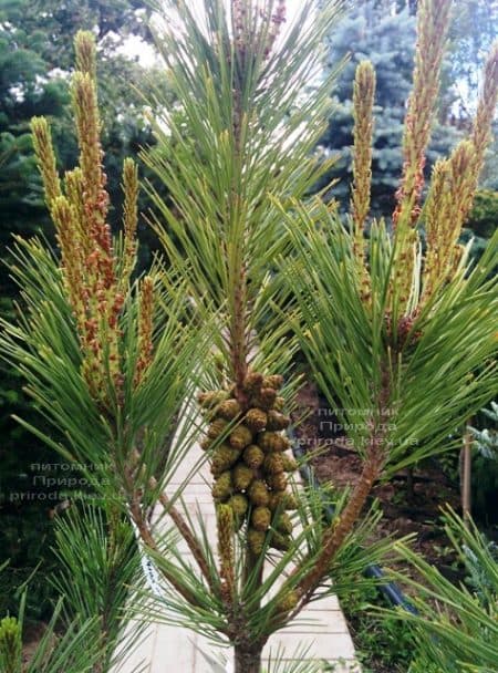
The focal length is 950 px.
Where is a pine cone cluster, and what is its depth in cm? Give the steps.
Location: (251, 458)
Edge pixels: (247, 376), (262, 549)
Span in pixels = sqrt((262 - 247)**2 + (549 - 376)**2) = 174 px
Physical span ~ 20.0 cm
Distance = focal length * physical span / span in pixels = 950 * 20.0 / 174 = 109.2 cm
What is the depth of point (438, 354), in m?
1.01
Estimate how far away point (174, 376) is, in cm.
107.4
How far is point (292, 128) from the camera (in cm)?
111.8
